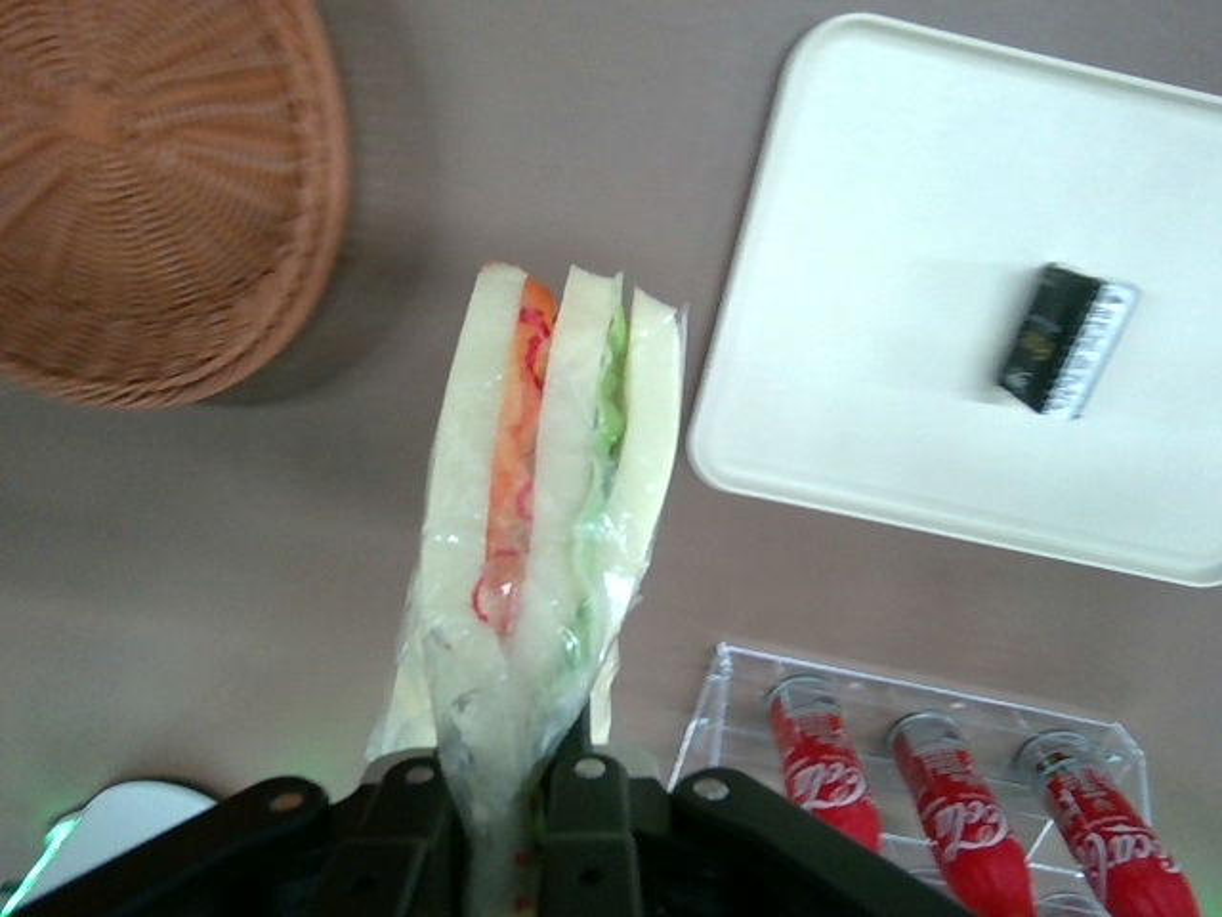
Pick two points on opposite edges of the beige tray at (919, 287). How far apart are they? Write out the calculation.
Actual size: about 27.5 cm
Edges: (949, 535), (1047, 58)
Size in the image = sqrt((1047 - 949)^2 + (535 - 58)^2) = 487 px
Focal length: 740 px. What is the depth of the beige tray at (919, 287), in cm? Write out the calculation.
Distance = focal length * actual size / size in the image = 740 * 27.5 / 487 = 41.8 cm
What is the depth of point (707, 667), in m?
0.54
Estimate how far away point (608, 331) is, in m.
0.19
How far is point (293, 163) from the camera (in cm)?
40.0
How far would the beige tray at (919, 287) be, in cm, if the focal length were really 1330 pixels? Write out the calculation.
Distance = focal length * actual size / size in the image = 1330 * 27.5 / 487 = 75.1 cm
